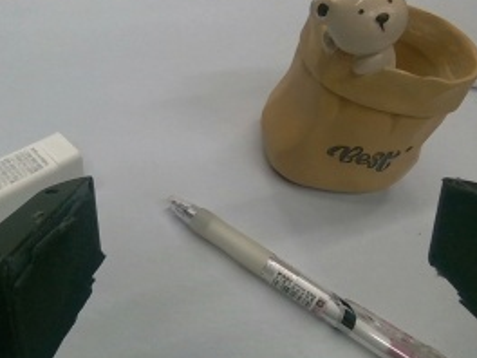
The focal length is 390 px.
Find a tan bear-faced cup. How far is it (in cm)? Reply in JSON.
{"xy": [385, 69], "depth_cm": 15.2}
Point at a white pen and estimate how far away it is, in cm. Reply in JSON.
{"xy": [411, 357], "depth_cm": 15.4}
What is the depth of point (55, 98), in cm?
22.1
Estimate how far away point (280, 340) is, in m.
0.157
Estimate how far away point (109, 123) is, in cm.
21.6
